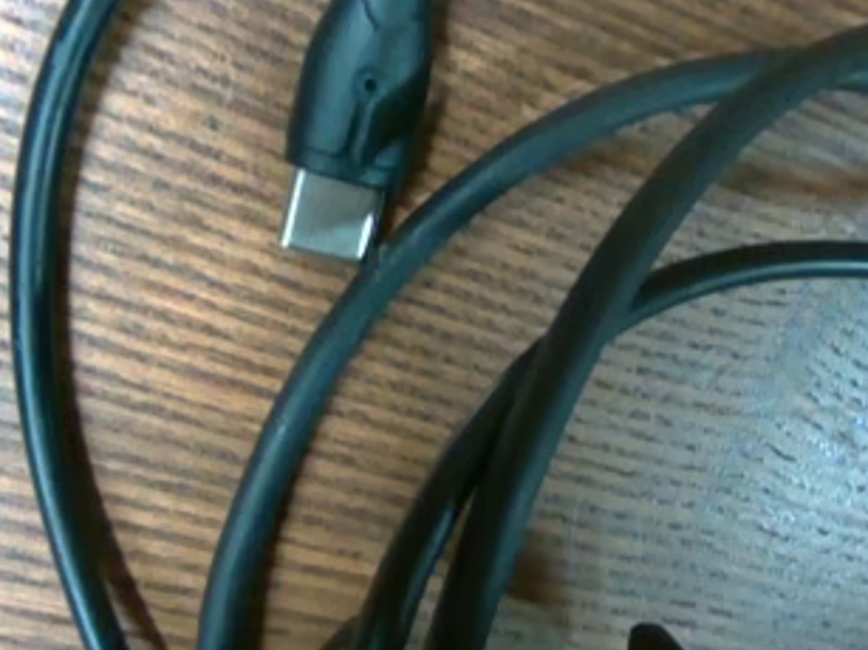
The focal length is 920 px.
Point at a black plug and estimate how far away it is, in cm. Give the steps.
Location: (366, 69)
Edges: (300, 76), (421, 103)
Span in the image = sqrt((421 - 300)^2 + (103 - 76)^2) = 124 px
Real span ≈ 1.0 cm
Depth = focal length * real span / span in the image = 920 * 1.0 / 124 = 7.4 cm
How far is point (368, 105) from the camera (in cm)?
7.8
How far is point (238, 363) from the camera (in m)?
0.086
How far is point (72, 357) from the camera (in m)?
0.081
